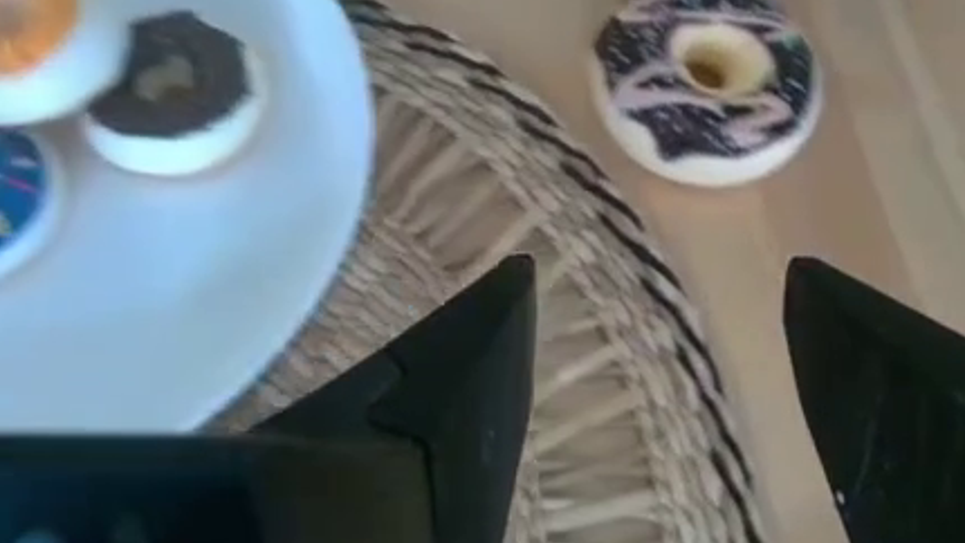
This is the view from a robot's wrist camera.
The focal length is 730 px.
**Question:** If the gripper moved left, as seen from its wrist camera, would that carry it toward the chocolate-topped donut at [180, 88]?
**Answer:** Yes.

**Question:** Which side of centre would the chocolate-topped donut appear on in a copy of this photo wrongly mirrored left-to-right twice, left or right?
**Answer:** Left.

